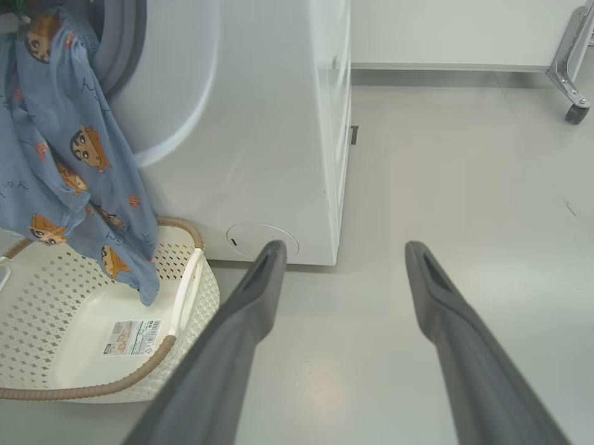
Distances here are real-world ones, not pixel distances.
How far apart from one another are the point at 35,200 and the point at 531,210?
78.8 centimetres

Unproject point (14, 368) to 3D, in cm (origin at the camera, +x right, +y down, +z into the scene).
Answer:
(-38.4, 19.8, 42.2)

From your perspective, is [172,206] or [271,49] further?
[172,206]

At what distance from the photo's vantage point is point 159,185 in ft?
1.37

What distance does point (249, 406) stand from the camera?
16.20 inches

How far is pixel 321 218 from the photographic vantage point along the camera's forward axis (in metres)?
0.42

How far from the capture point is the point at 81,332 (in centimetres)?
51.7

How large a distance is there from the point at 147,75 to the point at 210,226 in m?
0.21

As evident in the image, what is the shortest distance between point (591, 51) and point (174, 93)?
1480 mm

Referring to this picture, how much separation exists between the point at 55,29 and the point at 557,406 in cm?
71.1

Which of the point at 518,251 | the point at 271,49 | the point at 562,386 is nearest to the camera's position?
the point at 271,49

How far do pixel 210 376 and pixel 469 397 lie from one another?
59 millimetres

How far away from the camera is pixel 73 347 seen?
0.50 m

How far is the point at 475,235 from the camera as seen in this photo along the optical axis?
54.7cm

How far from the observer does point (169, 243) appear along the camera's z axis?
0.49 meters

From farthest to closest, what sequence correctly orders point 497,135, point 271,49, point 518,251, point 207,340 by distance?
point 497,135
point 518,251
point 271,49
point 207,340

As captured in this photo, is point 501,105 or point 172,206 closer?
point 172,206

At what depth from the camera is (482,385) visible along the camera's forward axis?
0.06 meters

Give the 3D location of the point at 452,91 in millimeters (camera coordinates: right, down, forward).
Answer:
(479, -407, 910)

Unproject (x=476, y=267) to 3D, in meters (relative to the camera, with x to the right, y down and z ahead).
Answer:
(0.318, 0.078, 0.501)

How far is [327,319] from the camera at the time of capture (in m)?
0.48

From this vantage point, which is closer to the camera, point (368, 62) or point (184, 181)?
point (184, 181)

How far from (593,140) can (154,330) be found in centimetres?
106.0
